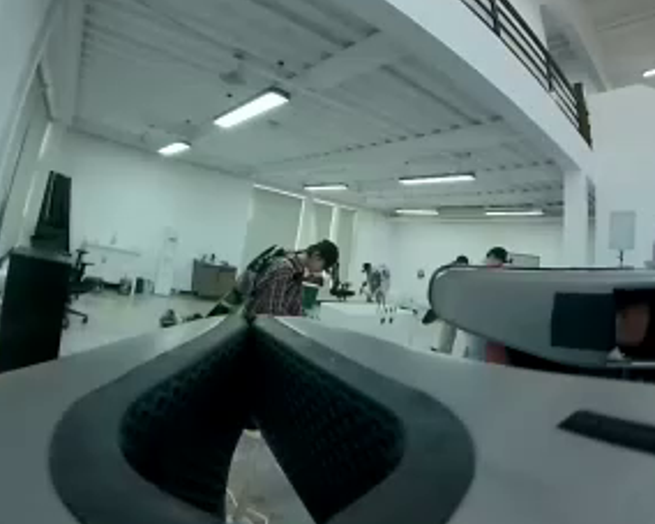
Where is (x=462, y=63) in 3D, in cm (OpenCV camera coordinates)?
(89.2, -115.1, 192.1)

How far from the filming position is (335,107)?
3.330 metres

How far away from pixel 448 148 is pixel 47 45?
4.433 m

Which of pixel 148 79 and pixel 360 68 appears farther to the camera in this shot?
pixel 148 79

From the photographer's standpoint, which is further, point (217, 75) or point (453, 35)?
point (217, 75)

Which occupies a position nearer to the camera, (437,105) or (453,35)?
(453,35)

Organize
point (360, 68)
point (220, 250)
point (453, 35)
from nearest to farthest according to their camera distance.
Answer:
point (453, 35), point (360, 68), point (220, 250)

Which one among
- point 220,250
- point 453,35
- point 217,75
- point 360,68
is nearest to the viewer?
point 453,35

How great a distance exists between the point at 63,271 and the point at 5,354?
660 millimetres

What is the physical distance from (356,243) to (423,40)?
489.2 cm

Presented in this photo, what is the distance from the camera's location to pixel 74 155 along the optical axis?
4.335 meters

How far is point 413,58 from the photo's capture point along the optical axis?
2.273 m

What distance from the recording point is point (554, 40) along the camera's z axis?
4.807 meters

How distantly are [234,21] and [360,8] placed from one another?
100.5 cm

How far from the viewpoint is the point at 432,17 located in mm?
1630

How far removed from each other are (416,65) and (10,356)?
3.440 meters

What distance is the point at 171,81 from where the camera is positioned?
9.797 ft

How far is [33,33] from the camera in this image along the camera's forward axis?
3.623 feet

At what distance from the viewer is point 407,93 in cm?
287.1

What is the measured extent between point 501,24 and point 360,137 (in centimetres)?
209.2

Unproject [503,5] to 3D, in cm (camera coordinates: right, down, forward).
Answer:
(190.5, -233.2, 278.2)

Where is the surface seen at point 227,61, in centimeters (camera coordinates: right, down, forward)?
(-80.4, -166.5, 250.0)

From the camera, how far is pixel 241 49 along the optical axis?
2.288 m
